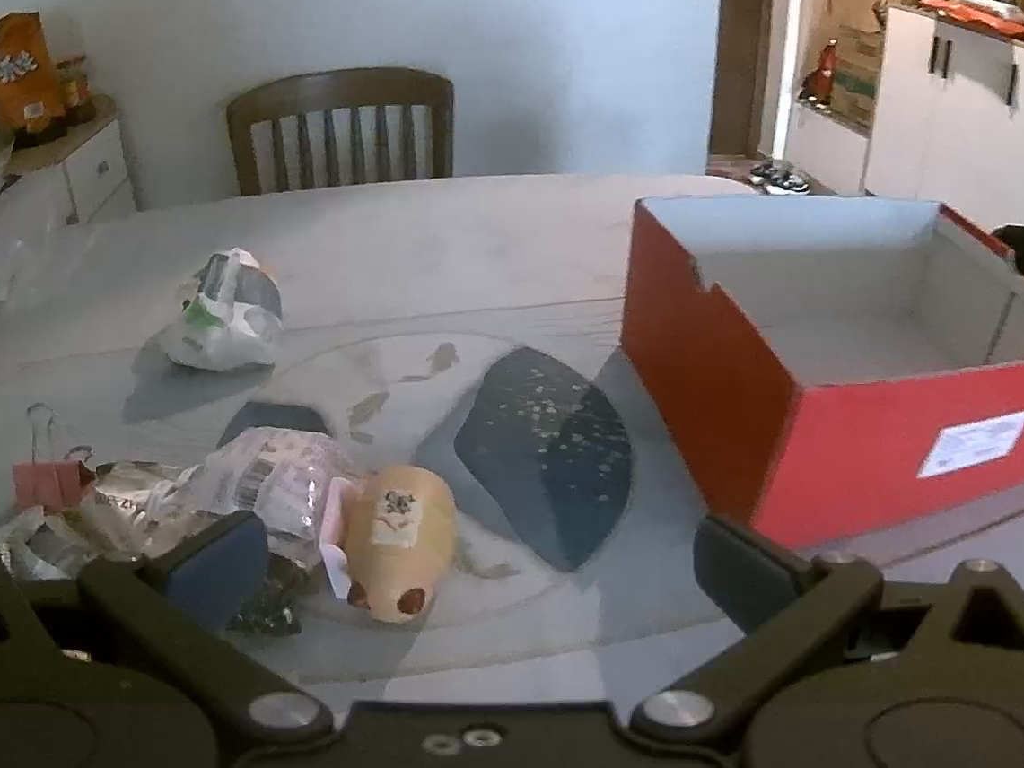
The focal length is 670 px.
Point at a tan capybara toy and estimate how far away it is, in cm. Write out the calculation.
Position in the image: (400, 536)
Opposite edges: (351, 519), (447, 567)
Size in the image = sqrt((447 - 351)^2 + (567 - 519)^2) = 107 px
Actual size ≈ 4.6 cm
Distance = focal length * actual size / size in the image = 670 * 4.6 / 107 = 28.8 cm
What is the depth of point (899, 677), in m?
0.05
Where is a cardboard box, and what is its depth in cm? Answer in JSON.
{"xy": [809, 431], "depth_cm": 25.6}
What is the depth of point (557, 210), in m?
0.68
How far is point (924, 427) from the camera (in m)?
0.27
